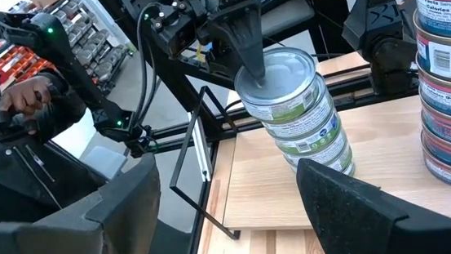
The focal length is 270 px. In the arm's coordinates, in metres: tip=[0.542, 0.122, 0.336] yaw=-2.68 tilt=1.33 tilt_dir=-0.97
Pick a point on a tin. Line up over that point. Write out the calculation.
Tin: at (441, 92)
Spot straight below the gripper: below the picture
Offset right in the picture ≈ 0.142 m
Offset up in the picture ≈ 0.109 m
Picture right, in the arm's axes = (cos(yaw), sin(yaw)) = (cos(-2.68), sin(-2.68)) = (-0.895, -0.445)
Picture up, in the arm's axes = (-sin(yaw), cos(yaw)) = (0.445, -0.895)
Move = offset right × picture right + offset up × picture up = 0.142 × (-0.895, -0.445) + 0.109 × (0.445, -0.895) = (-0.079, -0.161) m
Goal = tip + move = (0.542, 0.122) + (-0.079, -0.161) = (0.463, -0.039) m
Length of the move = √((-0.079)² + (-0.161)²) = 0.179 m
Lined up before the move (within 0.02 m)? 0.179 ≥ 0.02, so no
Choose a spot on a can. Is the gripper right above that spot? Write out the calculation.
Can: at (278, 97)
Spot straight below the gripper: below the picture
Offset right in the picture ≈ 0.025 m
Offset up in the picture ≈ 0.149 m
Picture right, in the arm's axes = (cos(yaw), sin(yaw)) = (cos(-2.68), sin(-2.68)) = (-0.895, -0.445)
Picture up, in the arm's axes = (-sin(yaw), cos(yaw)) = (0.445, -0.895)
Move = offset right × picture right + offset up × picture up = 0.025 × (-0.895, -0.445) + 0.149 × (0.445, -0.895) = (0.044, -0.144) m
Goal = tip + move = (0.542, 0.122) + (0.044, -0.144) = (0.586, -0.022) m
Length of the move = √(0.044² + (-0.144)²) = 0.151 m
Lined up (within 0.02 m)? 0.151 ≥ 0.02, so no
